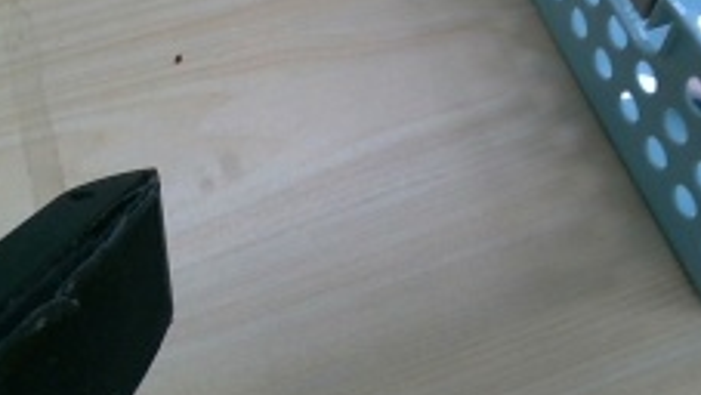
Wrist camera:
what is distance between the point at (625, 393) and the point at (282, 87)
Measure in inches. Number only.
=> 5.3
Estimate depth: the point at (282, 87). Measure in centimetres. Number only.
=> 21.4
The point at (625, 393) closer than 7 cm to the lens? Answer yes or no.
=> no
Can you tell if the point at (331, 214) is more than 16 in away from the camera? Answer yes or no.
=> no
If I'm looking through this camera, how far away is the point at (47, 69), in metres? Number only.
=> 0.221
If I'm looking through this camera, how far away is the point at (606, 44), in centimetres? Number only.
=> 17.7
